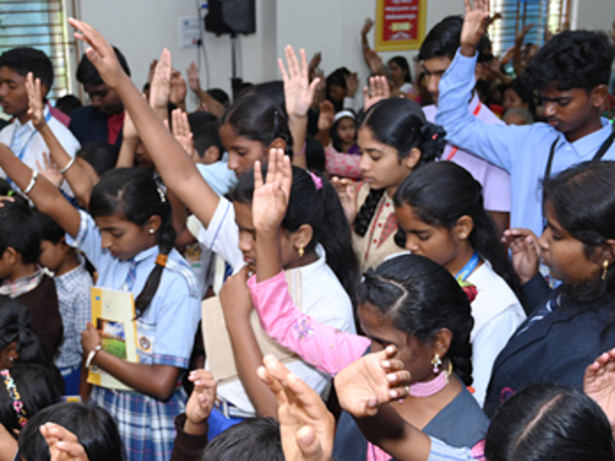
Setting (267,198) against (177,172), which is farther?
(177,172)

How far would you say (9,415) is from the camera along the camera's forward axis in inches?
73.1

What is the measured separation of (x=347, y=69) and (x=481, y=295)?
199 inches

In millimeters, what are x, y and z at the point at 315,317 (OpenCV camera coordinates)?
(18, 203, 1883)

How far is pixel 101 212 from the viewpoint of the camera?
2188mm

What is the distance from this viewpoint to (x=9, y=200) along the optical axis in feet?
8.14

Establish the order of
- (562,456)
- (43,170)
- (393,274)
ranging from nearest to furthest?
1. (562,456)
2. (393,274)
3. (43,170)

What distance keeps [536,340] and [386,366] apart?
68 centimetres

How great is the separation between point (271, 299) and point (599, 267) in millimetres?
681

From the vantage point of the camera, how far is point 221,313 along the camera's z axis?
198 centimetres

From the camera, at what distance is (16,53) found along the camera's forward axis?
3680mm

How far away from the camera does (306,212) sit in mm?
1957

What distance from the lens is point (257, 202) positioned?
1690 millimetres

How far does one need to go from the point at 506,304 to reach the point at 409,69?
6052mm

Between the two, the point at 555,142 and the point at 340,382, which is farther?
the point at 555,142

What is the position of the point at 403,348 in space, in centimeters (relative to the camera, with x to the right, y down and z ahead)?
(17, 21, 145)

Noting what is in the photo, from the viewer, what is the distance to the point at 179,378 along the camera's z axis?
7.23ft

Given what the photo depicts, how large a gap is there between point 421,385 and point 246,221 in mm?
676

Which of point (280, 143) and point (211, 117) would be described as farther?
point (211, 117)

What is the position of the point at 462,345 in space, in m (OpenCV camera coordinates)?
(0.30, 0.22, 1.57)

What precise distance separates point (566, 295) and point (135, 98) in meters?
1.13

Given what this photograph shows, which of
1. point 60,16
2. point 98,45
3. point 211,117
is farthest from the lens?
point 60,16

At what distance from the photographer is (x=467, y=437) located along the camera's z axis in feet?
4.63
